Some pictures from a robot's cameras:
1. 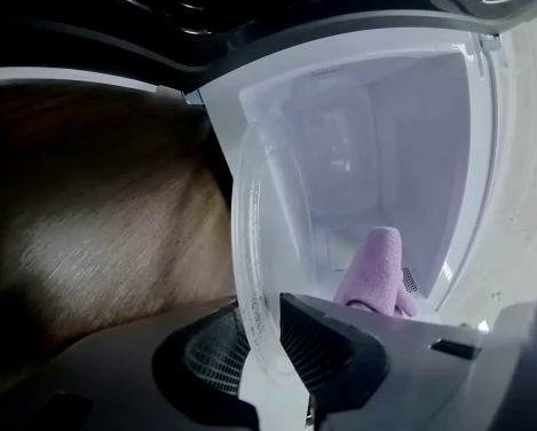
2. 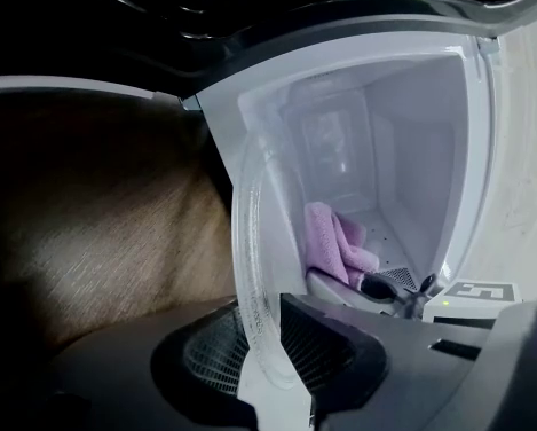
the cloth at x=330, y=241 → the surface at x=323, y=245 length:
0.8 cm
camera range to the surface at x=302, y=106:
31.9 cm
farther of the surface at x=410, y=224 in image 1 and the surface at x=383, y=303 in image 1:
the surface at x=410, y=224 in image 1
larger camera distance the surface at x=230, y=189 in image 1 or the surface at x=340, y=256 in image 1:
the surface at x=340, y=256 in image 1
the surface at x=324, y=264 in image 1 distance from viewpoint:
30.6 cm
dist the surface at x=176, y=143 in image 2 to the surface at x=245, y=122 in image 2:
5.4 cm
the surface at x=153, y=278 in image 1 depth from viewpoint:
8.3 cm
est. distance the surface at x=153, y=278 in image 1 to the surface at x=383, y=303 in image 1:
17.7 cm
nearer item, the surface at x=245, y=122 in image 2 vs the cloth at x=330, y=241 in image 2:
the surface at x=245, y=122 in image 2
